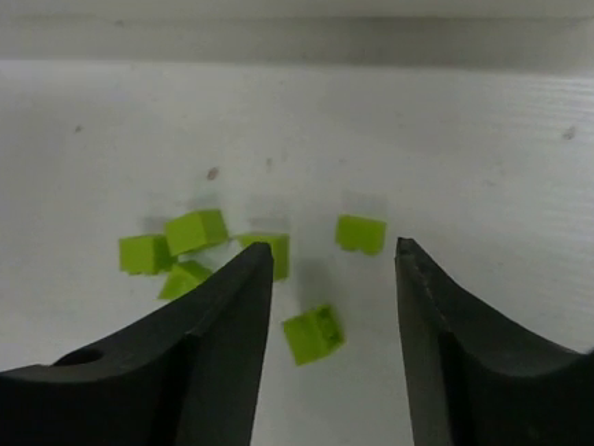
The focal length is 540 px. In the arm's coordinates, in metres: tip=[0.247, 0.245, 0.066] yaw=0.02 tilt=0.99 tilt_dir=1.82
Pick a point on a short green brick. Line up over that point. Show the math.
Short green brick: at (187, 275)
Going straight down, the gripper lands at: (372, 246)
Offset right in the picture ≈ -0.071 m
Offset up in the picture ≈ -0.011 m
Picture right, in the arm's axes = (cos(yaw), sin(yaw)) = (cos(0.02), sin(0.02)) = (1.000, 0.020)
Picture up, in the arm's axes = (-sin(yaw), cos(yaw)) = (-0.020, 1.000)
Move = offset right × picture right + offset up × picture up = -0.071 × (1.000, 0.020) + (-0.011) × (-0.020, 1.000) = (-0.071, -0.012) m
Target = tip + move = (0.247, 0.245) + (-0.071, -0.012) = (0.176, 0.233) m
Length of the move = √((-0.071)² + (-0.012)²) = 0.072 m
Lined up already (within 0.02 m)? 0.072 ≥ 0.02, so no
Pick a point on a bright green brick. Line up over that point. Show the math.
Bright green brick: at (144, 254)
Going straight down, the gripper lands at: (372, 246)
Offset right in the picture ≈ -0.087 m
Offset up in the picture ≈ -0.002 m
Picture right, in the arm's axes = (cos(yaw), sin(yaw)) = (cos(0.02), sin(0.02)) = (1.000, 0.020)
Picture up, in the arm's axes = (-sin(yaw), cos(yaw)) = (-0.020, 1.000)
Move = offset right × picture right + offset up × picture up = -0.087 × (1.000, 0.020) + (-0.002) × (-0.020, 1.000) = (-0.087, -0.004) m
Target = tip + move = (0.247, 0.245) + (-0.087, -0.004) = (0.160, 0.241) m
Length of the move = √((-0.087)² + (-0.004)²) = 0.087 m
Lined up already (within 0.02 m)? 0.087 ≥ 0.02, so no
